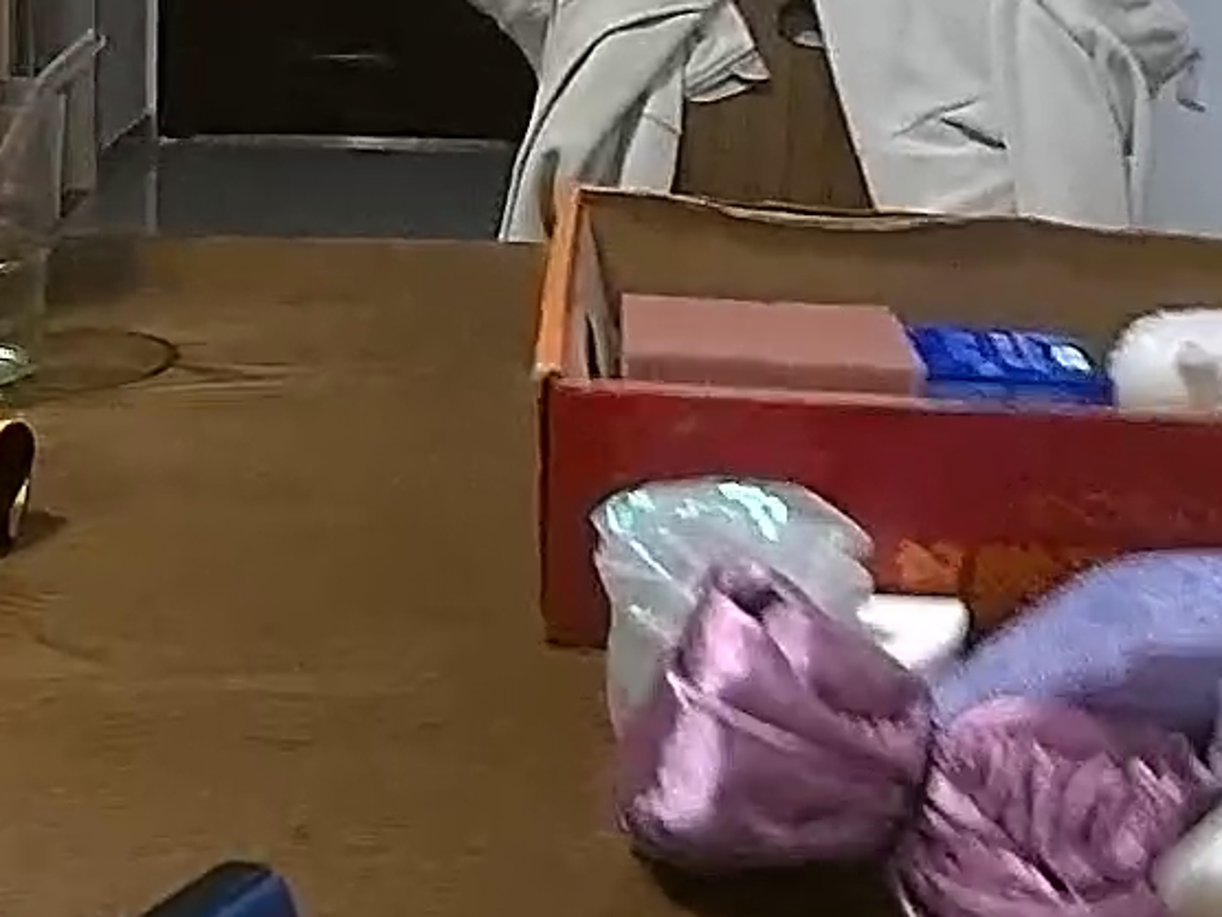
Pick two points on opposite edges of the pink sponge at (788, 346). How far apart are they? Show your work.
Real size ≈ 9.9 cm
Opposite edges: (623, 337), (915, 353)
Size in pixels = sqrt((915 - 623)^2 + (353 - 337)^2) = 292 px
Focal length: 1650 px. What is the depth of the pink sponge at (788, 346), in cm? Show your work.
Depth = focal length * real size / size in pixels = 1650 * 9.9 / 292 = 55.9 cm
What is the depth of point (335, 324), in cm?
63.5
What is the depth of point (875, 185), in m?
1.29
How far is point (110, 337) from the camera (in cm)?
60.2
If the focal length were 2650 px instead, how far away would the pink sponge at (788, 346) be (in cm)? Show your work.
Depth = focal length * real size / size in pixels = 2650 * 9.9 / 292 = 89.8 cm
